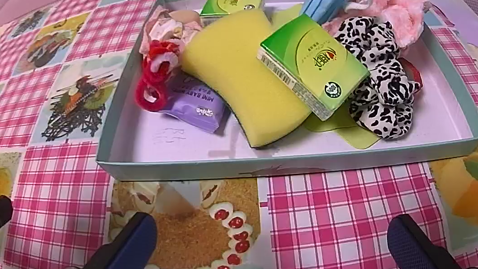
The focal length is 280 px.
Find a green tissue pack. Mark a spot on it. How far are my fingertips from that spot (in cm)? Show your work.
Where the fingertips would meet: at (272, 210), depth ≈ 12.9 cm
Green tissue pack: at (312, 64), depth ≈ 17.0 cm
Forward = object depth - fingertip depth = 17.0 - 12.9 = 4.1 cm
Right of the fingertips ≈ 2.6 cm
Down from the fingertips ≈ -8.0 cm
Straight-line distance = √(forward² + right² + down²) = √(4.1² + 2.6² + (-8.0)²) = 9.4 cm
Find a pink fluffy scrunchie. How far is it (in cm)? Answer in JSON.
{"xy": [398, 14], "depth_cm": 19.6}
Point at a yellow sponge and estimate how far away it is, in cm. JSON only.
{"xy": [238, 77], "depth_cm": 18.8}
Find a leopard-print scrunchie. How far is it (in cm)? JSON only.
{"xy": [382, 82], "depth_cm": 17.7}
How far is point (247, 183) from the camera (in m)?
0.193
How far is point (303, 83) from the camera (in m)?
0.168
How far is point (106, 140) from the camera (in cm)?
18.6
